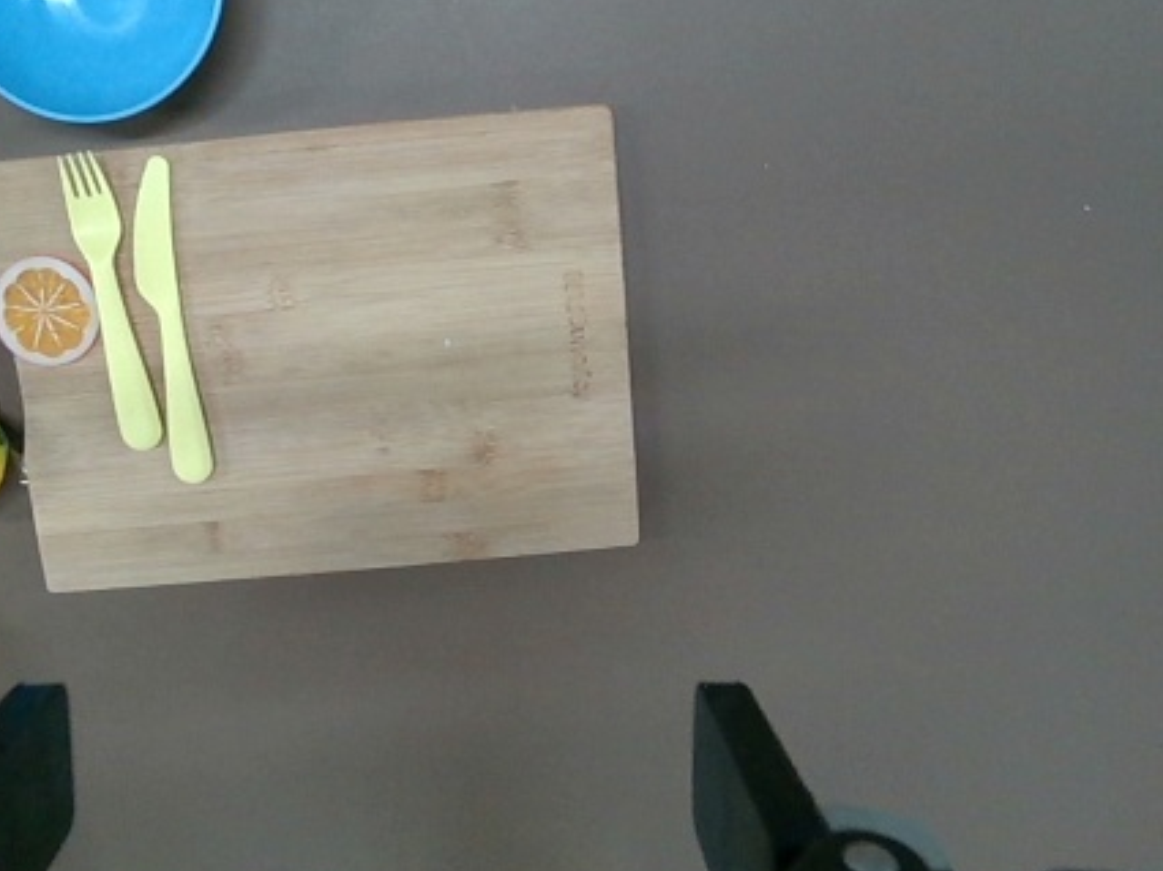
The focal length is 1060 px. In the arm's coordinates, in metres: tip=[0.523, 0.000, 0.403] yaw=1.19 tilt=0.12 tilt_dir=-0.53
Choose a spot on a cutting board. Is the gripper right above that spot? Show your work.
Cutting board: at (402, 288)
Going straight down, the gripper lands at: (444, 271)
Offset right in the picture ~ -0.022 m
Offset up in the picture ~ -0.008 m
Picture right, in the arm's axes = (cos(yaw), sin(yaw)) = (cos(1.19), sin(1.19)) = (0.372, 0.928)
Picture up, in the arm's axes = (-sin(yaw), cos(yaw)) = (-0.928, 0.372)
Move = offset right * picture right + offset up * picture up = -0.022 * (0.372, 0.928) + (-0.008) * (-0.928, 0.372) = (-0.001, -0.023) m
Target = tip + move = (0.523, 0.000) + (-0.001, -0.023) = (0.522, -0.023) m
Distance to move = sqrt((-0.001)**2 + (-0.023)**2) = 0.023 m
Lined up (within 0.02 m)? 0.023 >= 0.02, so no
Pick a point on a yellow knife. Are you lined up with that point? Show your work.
Yellow knife: at (154, 225)
Going straight down, the gripper lands at: (444, 271)
Offset right in the picture ~ -0.150 m
Offset up in the picture ~ 0.028 m
Picture right, in the arm's axes = (cos(yaw), sin(yaw)) = (cos(1.19), sin(1.19)) = (0.372, 0.928)
Picture up, in the arm's axes = (-sin(yaw), cos(yaw)) = (-0.928, 0.372)
Move = offset right * picture right + offset up * picture up = -0.150 * (0.372, 0.928) + 0.028 * (-0.928, 0.372) = (-0.082, -0.129) m
Target = tip + move = (0.523, 0.000) + (-0.082, -0.129) = (0.441, -0.129) m
Distance to move = sqrt((-0.082)**2 + (-0.129)**2) = 0.153 m
Lined up (within 0.02 m)? 0.153 >= 0.02, so no
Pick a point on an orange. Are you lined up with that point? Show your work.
Orange: at (45, 301)
Going straight down, the gripper lands at: (444, 271)
Offset right in the picture ~ -0.210 m
Offset up in the picture ~ -0.011 m
Picture right, in the arm's axes = (cos(yaw), sin(yaw)) = (cos(1.19), sin(1.19)) = (0.372, 0.928)
Picture up, in the arm's axes = (-sin(yaw), cos(yaw)) = (-0.928, 0.372)
Move = offset right * picture right + offset up * picture up = -0.210 * (0.372, 0.928) + (-0.011) * (-0.928, 0.372) = (-0.068, -0.199) m
Target = tip + move = (0.523, 0.000) + (-0.068, -0.199) = (0.455, -0.199) m
Distance to move = sqrt((-0.068)**2 + (-0.199)**2) = 0.210 m
Lined up (within 0.02 m)? 0.210 >= 0.02, so no
